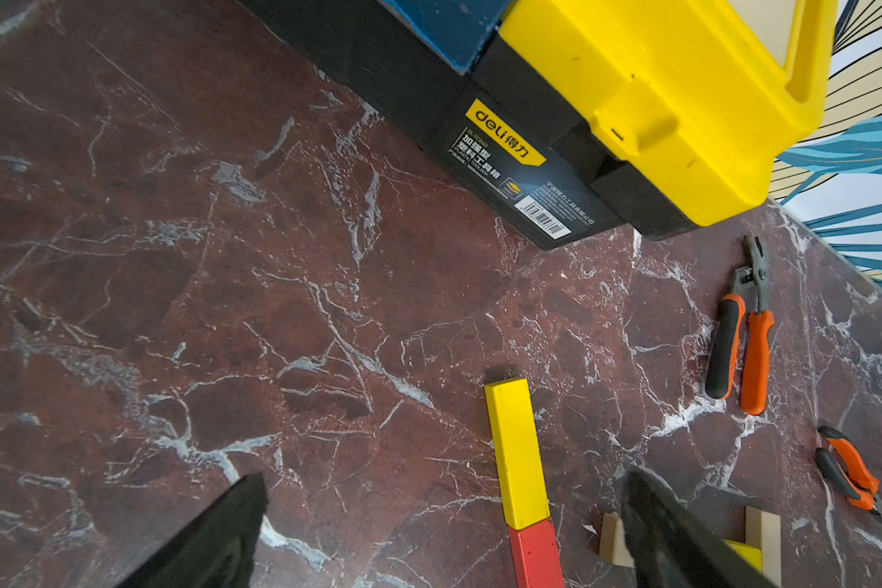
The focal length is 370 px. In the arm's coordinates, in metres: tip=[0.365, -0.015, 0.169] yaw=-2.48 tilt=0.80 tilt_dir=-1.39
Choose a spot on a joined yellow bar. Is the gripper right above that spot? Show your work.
Joined yellow bar: pixel (520, 474)
Spot straight below the gripper: (339, 419)
Offset right in the picture ≈ 0.122 m
Offset up in the picture ≈ -0.038 m
Picture right, in the arm's axes = (cos(yaw), sin(yaw)) = (cos(-2.48), sin(-2.48)) = (-0.789, -0.614)
Picture up, in the arm's axes = (-sin(yaw), cos(yaw)) = (0.614, -0.789)
Move = offset right × picture right + offset up × picture up = 0.122 × (-0.789, -0.614) + (-0.038) × (0.614, -0.789) = (-0.120, -0.045) m
New position = tip + move = (0.365, -0.015) + (-0.120, -0.045) = (0.245, -0.060) m
Distance to move = √((-0.120)² + (-0.045)²) = 0.128 m
Lined up (within 0.02 m)? 0.128 ≥ 0.02, so no
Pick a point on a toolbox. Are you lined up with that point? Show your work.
Toolbox: pixel (586, 81)
Spot straight below the gripper: (339, 419)
Offset right in the picture ≈ 0.069 m
Offset up in the picture ≈ 0.141 m
Picture right, in the arm's axes = (cos(yaw), sin(yaw)) = (cos(-2.48), sin(-2.48)) = (-0.789, -0.614)
Picture up, in the arm's axes = (-sin(yaw), cos(yaw)) = (0.614, -0.789)
Move = offset right × picture right + offset up × picture up = 0.069 × (-0.789, -0.614) + 0.141 × (0.614, -0.789) = (0.032, -0.154) m
New position = tip + move = (0.365, -0.015) + (0.032, -0.154) = (0.397, -0.169) m
Distance to move = √(0.032² + (-0.154)²) = 0.157 m
Lined up (within 0.02 m)? 0.157 ≥ 0.02, so no
